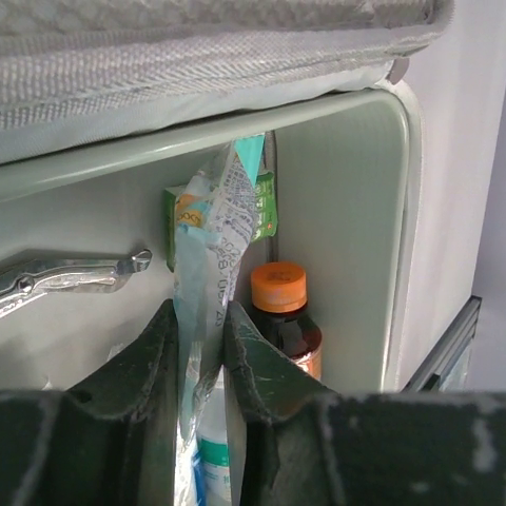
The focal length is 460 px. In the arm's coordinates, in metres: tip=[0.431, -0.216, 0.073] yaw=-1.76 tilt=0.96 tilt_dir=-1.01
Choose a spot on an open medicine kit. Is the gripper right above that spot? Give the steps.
Open medicine kit: at (339, 210)
Going straight down, the gripper lands at: (114, 276)
Error right in the picture: about 0.106 m
Error up in the picture: about 0.017 m
Picture right, in the arm's axes = (cos(yaw), sin(yaw)) = (cos(-1.76), sin(-1.76)) = (-0.188, -0.982)
Picture up, in the arm's axes = (-sin(yaw), cos(yaw)) = (0.982, -0.188)
Move = error right * picture right + error up * picture up = 0.106 * (-0.188, -0.982) + 0.017 * (0.982, -0.188) = (-0.003, -0.107) m
Goal = tip + move = (0.431, -0.216) + (-0.003, -0.107) = (0.428, -0.323) m
Distance to move = sqrt((-0.003)^2 + (-0.107)^2) = 0.107 m
Lined up (within 0.02 m)? 0.107 >= 0.02, so no
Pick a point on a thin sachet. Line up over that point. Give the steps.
Thin sachet: at (216, 227)
Going straight down, the gripper lands at: (114, 276)
Error right in the picture: about -0.016 m (measured in the arm's xy plane; from this camera angle, the point appears right of the landing spot)
Error up in the picture: about 0.034 m
Picture right, in the arm's axes = (cos(yaw), sin(yaw)) = (cos(-1.76), sin(-1.76)) = (-0.188, -0.982)
Picture up, in the arm's axes = (-sin(yaw), cos(yaw)) = (0.982, -0.188)
Move = error right * picture right + error up * picture up = -0.016 * (-0.188, -0.982) + 0.034 * (0.982, -0.188) = (0.036, 0.009) m
Goal = tip + move = (0.431, -0.216) + (0.036, 0.009) = (0.467, -0.207) m
Distance to move = sqrt(0.036^2 + 0.009^2) = 0.037 m
Lined up before the move (within 0.02 m)? 0.037 >= 0.02, so no
